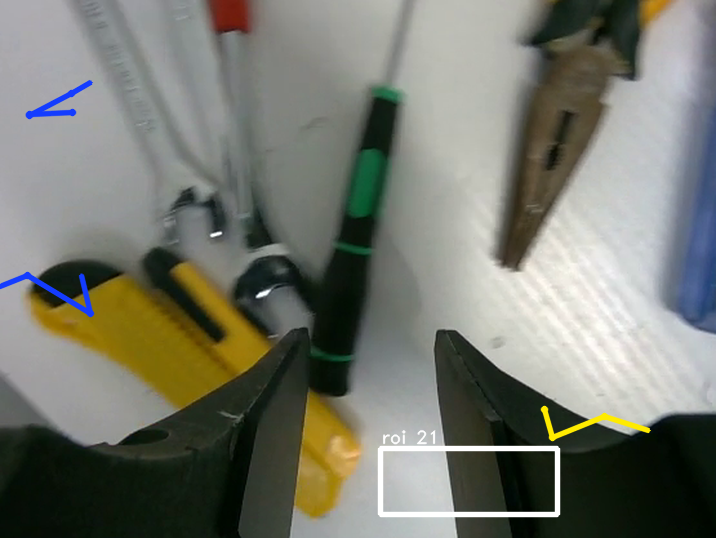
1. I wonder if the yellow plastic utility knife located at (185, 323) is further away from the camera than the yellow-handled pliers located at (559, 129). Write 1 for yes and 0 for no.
1
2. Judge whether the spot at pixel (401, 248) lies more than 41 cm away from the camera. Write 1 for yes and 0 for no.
0
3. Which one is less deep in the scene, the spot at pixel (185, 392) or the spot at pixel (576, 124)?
the spot at pixel (576, 124)
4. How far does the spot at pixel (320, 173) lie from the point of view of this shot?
16.3 cm
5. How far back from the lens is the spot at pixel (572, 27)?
13.6 cm
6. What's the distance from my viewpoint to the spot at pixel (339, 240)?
15.8 cm
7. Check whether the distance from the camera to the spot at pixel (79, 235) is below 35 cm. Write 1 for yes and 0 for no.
1
